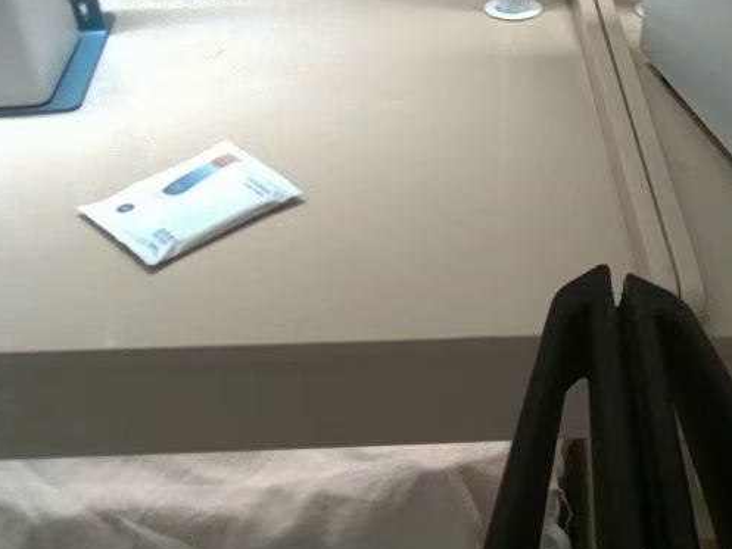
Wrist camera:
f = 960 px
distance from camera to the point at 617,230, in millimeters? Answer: 652 mm
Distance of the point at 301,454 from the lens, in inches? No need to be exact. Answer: 36 in
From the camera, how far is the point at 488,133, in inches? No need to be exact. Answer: 30 in
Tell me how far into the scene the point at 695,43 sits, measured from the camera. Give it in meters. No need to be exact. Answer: 0.74 m
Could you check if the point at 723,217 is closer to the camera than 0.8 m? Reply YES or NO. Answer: YES
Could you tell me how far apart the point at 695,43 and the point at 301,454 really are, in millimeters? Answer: 505 mm
